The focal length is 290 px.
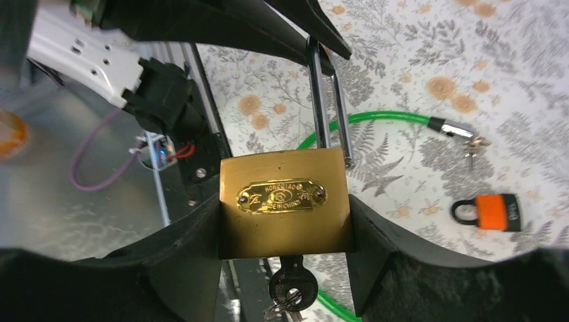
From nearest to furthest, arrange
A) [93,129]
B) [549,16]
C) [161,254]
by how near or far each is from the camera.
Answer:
[161,254]
[549,16]
[93,129]

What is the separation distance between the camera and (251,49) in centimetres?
14.0

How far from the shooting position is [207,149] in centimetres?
47.9

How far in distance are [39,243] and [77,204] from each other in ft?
0.29

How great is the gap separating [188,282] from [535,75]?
0.53 m

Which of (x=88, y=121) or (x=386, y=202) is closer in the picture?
(x=386, y=202)

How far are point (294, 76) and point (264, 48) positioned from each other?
1.208 ft

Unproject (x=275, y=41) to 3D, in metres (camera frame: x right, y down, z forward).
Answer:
(-0.006, -0.060, 0.142)

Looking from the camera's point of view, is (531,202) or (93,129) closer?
(531,202)

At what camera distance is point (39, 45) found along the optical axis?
0.989ft

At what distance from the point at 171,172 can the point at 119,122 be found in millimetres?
168

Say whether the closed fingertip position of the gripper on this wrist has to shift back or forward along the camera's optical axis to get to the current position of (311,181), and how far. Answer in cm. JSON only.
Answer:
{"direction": "back", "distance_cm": 2.7}

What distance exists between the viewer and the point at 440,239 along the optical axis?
36.8 centimetres

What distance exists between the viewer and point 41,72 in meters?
0.64

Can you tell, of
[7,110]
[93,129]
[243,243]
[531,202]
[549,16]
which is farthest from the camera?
[7,110]

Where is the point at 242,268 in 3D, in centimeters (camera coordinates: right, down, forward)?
(-6.3, 14.7, 40.8)

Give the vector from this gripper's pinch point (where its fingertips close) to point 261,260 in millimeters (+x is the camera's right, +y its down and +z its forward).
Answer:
(-35, 116, 256)

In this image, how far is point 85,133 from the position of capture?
55.5 centimetres

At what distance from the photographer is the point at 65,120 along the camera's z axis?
1.898ft

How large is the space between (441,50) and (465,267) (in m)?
0.50

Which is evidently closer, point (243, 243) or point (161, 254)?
point (161, 254)

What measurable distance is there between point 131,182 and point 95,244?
0.11m

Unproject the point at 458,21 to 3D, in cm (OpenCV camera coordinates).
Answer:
(27.7, -23.1, 46.5)

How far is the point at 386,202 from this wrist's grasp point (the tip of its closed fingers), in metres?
0.28

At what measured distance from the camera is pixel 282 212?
0.393 feet

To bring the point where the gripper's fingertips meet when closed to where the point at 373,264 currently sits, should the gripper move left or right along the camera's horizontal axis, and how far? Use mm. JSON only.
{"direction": "right", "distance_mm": 30}

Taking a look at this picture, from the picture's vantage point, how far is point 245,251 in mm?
119
